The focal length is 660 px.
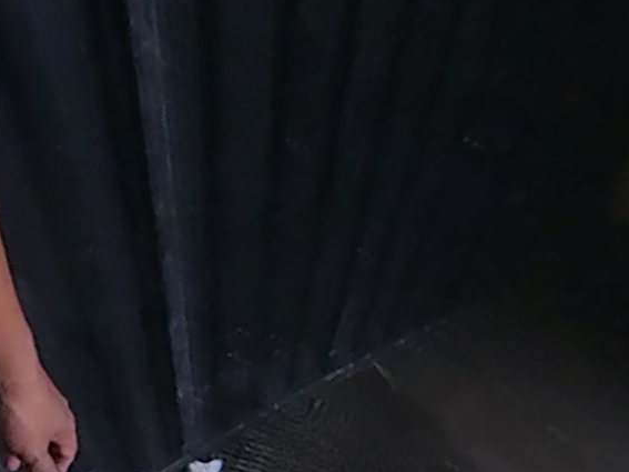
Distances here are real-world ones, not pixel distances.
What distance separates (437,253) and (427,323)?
0.156 metres

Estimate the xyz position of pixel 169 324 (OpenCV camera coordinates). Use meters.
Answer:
(-0.192, 0.118, 0.876)

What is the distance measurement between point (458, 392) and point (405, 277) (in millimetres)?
292

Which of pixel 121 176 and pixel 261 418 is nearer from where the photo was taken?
pixel 121 176

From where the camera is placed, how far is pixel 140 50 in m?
0.554

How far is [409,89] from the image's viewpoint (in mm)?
861

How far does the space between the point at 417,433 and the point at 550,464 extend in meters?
0.278

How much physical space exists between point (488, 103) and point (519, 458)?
87.4 cm

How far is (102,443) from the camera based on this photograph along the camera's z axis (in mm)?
994

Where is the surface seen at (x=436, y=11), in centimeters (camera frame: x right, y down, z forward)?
(13.4, -24.5, 74.0)

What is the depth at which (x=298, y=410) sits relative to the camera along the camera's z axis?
1.354m

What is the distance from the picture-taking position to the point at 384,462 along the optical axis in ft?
4.454

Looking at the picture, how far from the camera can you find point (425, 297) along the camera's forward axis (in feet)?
4.726

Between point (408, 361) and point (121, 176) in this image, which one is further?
point (408, 361)

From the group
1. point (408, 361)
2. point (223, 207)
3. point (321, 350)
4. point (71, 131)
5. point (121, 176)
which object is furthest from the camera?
point (408, 361)

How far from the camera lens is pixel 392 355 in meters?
1.441

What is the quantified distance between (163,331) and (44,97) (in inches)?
16.23

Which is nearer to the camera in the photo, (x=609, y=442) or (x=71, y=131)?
(x=71, y=131)

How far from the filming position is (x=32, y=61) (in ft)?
1.690

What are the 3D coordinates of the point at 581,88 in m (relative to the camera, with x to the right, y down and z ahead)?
(0.231, -0.127, 0.579)

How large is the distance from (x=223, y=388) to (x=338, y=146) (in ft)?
1.764

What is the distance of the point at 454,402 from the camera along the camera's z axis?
1.427 m

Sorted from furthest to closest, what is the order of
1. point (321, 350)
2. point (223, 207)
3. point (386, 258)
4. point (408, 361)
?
point (408, 361)
point (321, 350)
point (386, 258)
point (223, 207)
